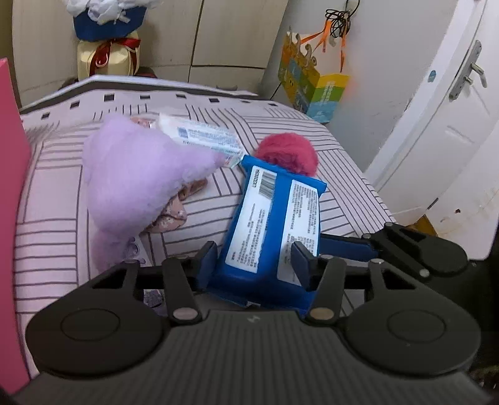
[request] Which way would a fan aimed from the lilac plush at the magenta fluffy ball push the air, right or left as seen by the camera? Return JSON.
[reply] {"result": "right"}
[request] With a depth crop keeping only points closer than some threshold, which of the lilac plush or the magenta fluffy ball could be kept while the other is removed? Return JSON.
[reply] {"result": "the lilac plush"}
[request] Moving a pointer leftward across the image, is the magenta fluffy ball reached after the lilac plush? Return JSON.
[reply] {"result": "no"}
